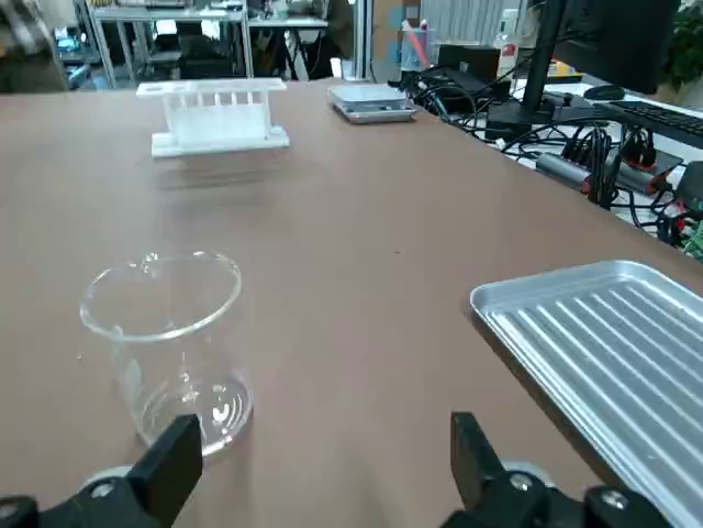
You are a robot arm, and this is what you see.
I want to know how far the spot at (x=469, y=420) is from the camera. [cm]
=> 12.9 centimetres, roughly.
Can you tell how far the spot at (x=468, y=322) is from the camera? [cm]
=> That's 34.8 centimetres.
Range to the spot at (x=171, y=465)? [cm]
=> Its depth is about 11.6 centimetres.
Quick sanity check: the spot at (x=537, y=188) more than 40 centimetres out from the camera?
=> yes
